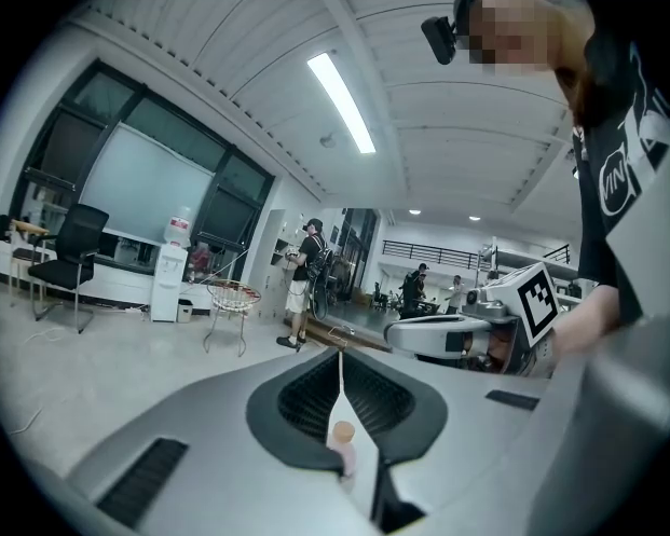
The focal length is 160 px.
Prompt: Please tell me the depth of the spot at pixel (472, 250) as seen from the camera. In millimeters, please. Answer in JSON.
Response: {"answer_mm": 4132}

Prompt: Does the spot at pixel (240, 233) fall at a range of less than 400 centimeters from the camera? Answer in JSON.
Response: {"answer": true}

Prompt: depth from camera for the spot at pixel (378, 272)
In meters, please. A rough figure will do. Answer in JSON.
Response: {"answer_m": 5.12}

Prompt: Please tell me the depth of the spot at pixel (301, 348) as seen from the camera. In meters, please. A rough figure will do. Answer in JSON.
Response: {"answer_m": 1.97}

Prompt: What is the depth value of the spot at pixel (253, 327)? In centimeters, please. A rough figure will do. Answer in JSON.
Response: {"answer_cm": 215}

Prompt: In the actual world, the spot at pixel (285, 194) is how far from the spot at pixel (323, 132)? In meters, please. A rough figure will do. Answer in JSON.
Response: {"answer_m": 1.28}

